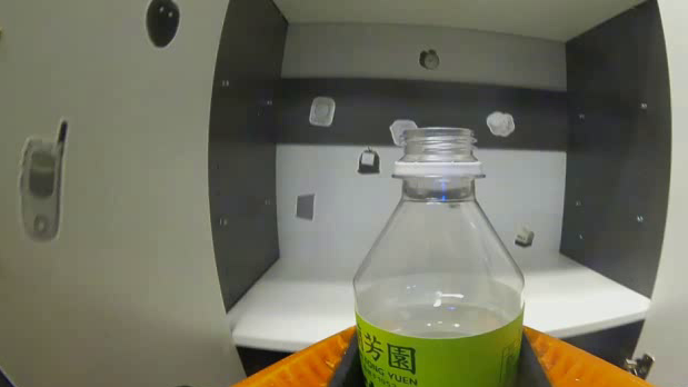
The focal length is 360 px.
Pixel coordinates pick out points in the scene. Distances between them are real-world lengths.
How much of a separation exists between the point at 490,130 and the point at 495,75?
0.106 meters

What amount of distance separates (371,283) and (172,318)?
0.608 feet

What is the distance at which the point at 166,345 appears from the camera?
0.668ft

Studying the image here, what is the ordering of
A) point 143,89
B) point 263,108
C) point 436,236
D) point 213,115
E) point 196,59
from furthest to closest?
point 263,108
point 213,115
point 196,59
point 143,89
point 436,236

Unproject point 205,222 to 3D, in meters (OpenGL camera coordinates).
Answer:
(-0.120, -0.029, -0.288)

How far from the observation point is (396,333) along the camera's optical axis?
10.1 centimetres

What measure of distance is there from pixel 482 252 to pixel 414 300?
28mm

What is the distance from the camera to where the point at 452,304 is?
10.0cm

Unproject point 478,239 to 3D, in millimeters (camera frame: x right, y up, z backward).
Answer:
(43, -17, -108)

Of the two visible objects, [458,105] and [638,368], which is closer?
[638,368]

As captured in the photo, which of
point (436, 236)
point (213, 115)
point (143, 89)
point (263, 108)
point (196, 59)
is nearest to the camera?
point (436, 236)

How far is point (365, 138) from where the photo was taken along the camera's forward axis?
53.0 centimetres

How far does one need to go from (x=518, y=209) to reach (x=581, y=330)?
287 mm

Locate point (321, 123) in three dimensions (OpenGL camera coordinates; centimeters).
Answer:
(-3.7, 11.8, -53.2)

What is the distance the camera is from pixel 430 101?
51.4 centimetres

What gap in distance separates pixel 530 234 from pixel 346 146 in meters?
0.347

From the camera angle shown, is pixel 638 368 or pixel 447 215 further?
pixel 638 368

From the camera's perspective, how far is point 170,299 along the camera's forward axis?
223 mm

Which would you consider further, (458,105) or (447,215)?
(458,105)

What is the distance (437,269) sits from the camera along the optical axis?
4.15 inches

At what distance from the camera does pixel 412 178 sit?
11.4 centimetres

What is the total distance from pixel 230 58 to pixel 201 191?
0.158 m

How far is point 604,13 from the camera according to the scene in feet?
1.083
